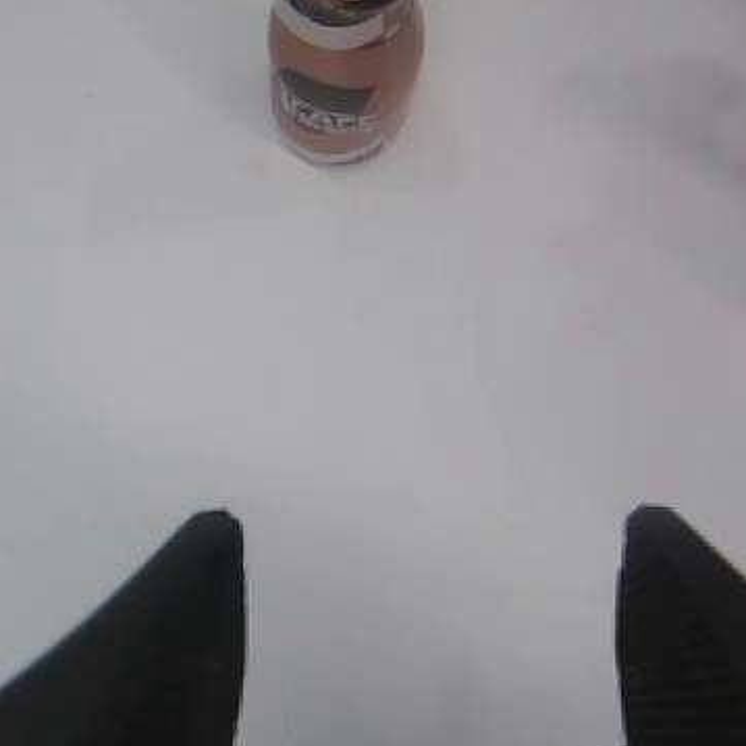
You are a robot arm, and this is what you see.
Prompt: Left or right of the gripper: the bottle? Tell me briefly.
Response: Confirmed: left.

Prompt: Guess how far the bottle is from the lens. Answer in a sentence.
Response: The camera is 32.4 centimeters from the bottle.

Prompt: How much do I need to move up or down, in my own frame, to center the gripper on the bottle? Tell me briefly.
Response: Just 4.2 centimeters up.

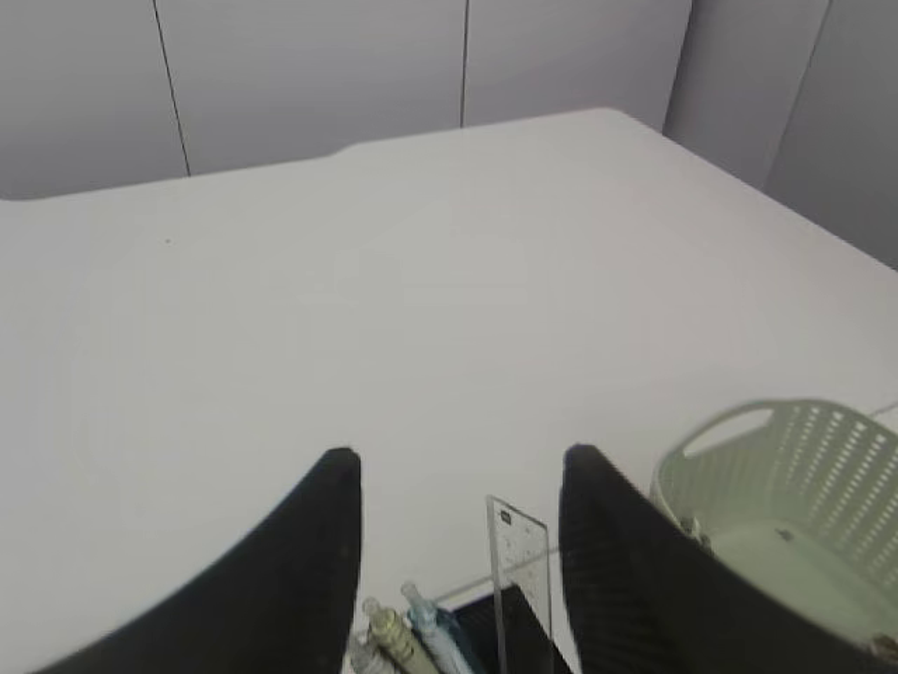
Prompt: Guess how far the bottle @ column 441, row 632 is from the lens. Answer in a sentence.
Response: The camera is 25.0 centimeters from the bottle @ column 441, row 632.

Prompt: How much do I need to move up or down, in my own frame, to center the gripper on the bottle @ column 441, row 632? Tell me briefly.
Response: Just 12.3 centimeters down.

